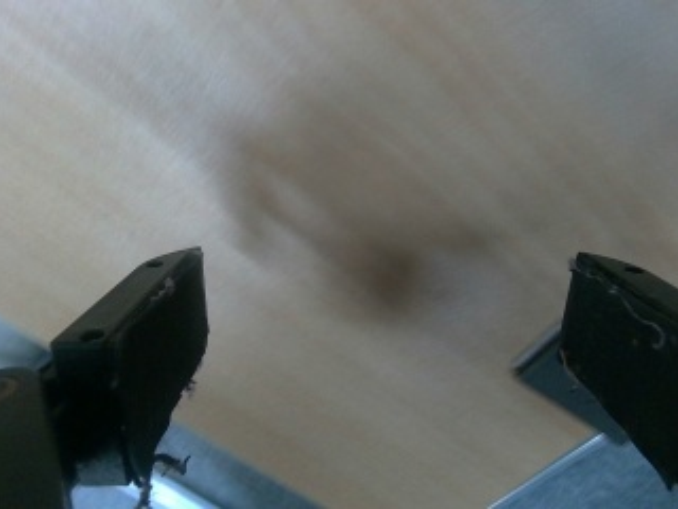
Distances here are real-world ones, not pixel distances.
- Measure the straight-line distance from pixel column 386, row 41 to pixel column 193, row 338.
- Around 7.5 cm.
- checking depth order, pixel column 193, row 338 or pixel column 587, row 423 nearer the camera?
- Pixel column 193, row 338.
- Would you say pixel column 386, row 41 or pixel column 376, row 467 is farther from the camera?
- Pixel column 376, row 467.
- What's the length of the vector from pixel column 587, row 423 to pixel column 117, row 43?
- Around 16.5 cm.
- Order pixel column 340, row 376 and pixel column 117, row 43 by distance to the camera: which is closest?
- Pixel column 117, row 43.
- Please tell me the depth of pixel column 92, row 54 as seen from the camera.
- Around 10.4 cm.
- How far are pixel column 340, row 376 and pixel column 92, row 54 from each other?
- Around 10.6 cm.
